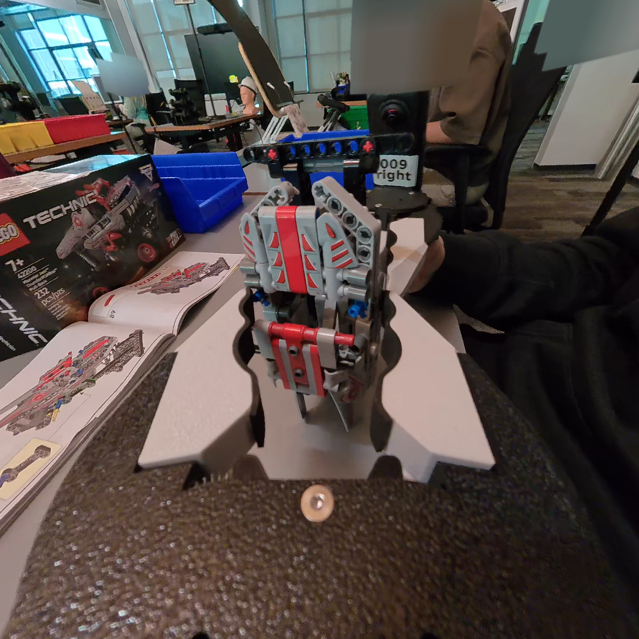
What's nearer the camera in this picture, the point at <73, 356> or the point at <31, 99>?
The point at <73, 356>.
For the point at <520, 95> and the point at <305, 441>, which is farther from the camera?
The point at <520, 95>.
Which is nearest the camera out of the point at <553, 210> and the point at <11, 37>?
The point at <553, 210>.
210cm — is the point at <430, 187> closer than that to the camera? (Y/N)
Y.
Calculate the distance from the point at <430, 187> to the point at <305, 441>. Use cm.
114.5cm.
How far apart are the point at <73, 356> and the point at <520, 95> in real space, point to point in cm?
135.6cm.
